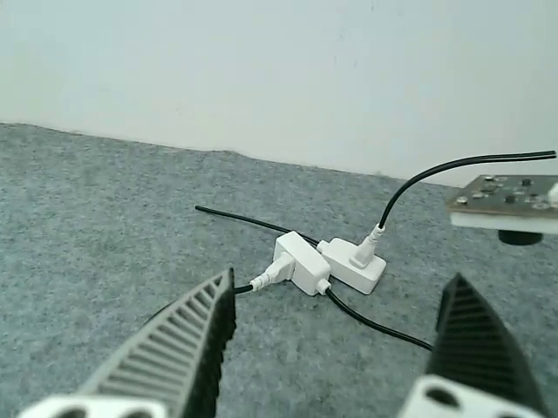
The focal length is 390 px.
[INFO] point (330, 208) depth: 40.0 centimeters
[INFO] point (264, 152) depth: 48.6 centimeters
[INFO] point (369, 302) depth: 30.2 centimeters
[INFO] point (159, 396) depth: 7.7 centimeters
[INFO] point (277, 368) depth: 25.3 centimeters
